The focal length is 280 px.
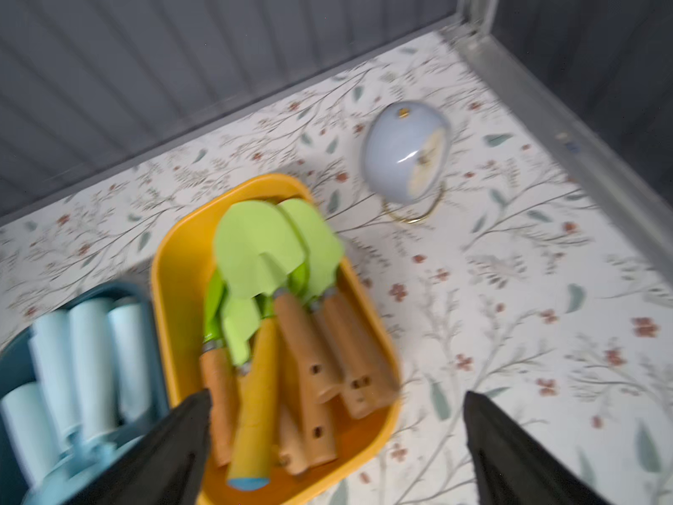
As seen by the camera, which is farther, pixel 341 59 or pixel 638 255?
pixel 341 59

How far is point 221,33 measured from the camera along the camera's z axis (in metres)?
0.381

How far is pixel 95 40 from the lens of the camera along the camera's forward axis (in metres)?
0.345

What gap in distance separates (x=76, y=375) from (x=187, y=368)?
0.112m

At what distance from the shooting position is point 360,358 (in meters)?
0.187

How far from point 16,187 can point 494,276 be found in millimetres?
699

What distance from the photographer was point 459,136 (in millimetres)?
339

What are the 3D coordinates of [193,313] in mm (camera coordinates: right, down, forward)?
(-141, 56, 282)

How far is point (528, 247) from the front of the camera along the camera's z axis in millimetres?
273

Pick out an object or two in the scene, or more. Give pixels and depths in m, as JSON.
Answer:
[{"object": "pale-blue alarm clock", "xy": [406, 154], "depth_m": 0.237}, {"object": "yellow storage box", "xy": [165, 288], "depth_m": 0.265}]

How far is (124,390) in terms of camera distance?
0.784ft

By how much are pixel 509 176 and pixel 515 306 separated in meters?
0.136

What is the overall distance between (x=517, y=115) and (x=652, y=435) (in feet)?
1.010

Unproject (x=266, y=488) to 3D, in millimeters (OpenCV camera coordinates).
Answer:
(-47, 148, 193)

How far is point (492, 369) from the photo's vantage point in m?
0.240

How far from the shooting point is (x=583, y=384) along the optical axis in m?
0.224

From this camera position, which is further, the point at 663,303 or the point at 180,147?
the point at 180,147

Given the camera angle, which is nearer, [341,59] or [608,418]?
[608,418]
